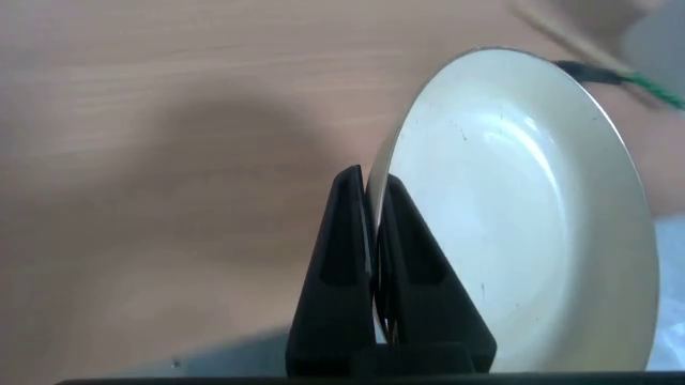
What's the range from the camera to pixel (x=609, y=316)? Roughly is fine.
6 inches
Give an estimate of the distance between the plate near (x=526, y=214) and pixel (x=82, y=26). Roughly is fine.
14 inches
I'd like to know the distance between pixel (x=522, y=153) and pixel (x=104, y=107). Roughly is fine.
11 inches
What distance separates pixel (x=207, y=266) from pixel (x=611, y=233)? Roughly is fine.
9 inches
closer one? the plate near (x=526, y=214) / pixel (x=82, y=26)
the plate near (x=526, y=214)
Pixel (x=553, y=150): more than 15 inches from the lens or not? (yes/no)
no
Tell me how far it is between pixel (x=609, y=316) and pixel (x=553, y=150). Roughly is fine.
3 inches
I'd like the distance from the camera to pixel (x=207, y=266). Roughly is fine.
9 inches
